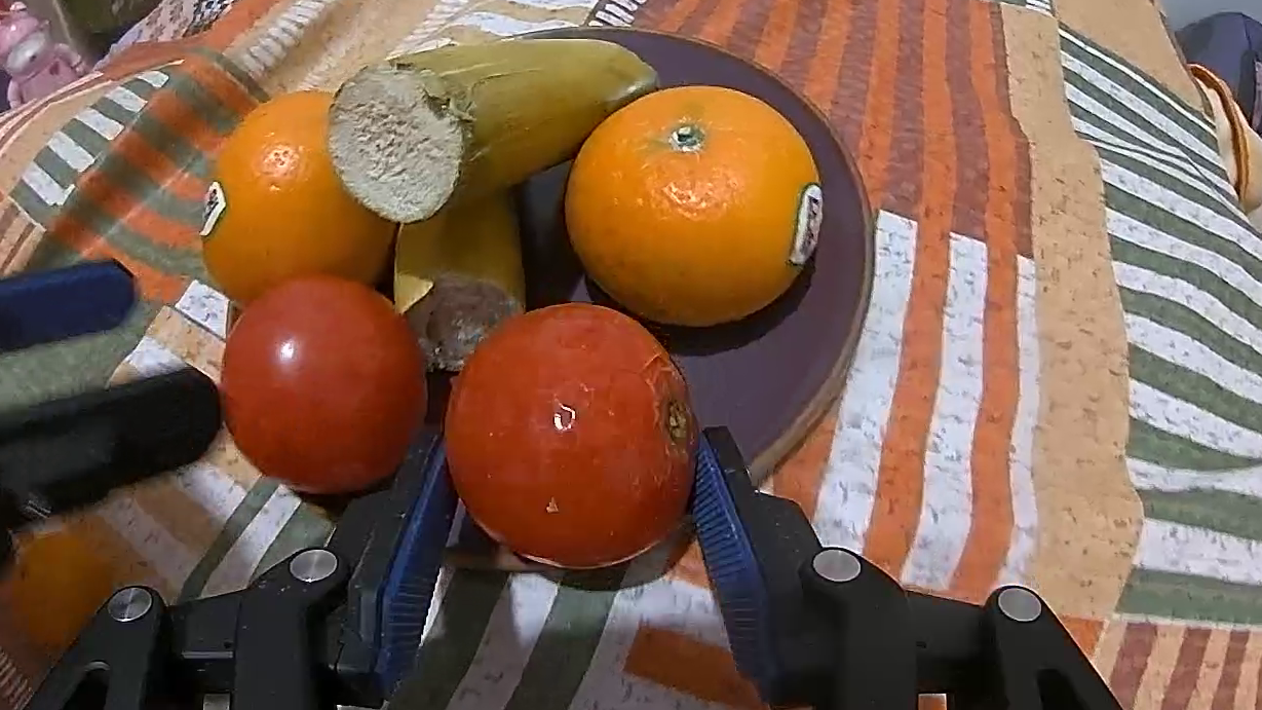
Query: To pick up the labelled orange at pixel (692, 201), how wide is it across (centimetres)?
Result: roughly 6.1 cm
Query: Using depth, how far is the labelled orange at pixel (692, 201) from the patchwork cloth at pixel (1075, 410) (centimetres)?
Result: roughly 12.0 cm
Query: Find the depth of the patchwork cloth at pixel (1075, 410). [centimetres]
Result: roughly 12.7 cm
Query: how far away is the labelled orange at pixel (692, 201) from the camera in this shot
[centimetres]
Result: roughly 13.6 cm
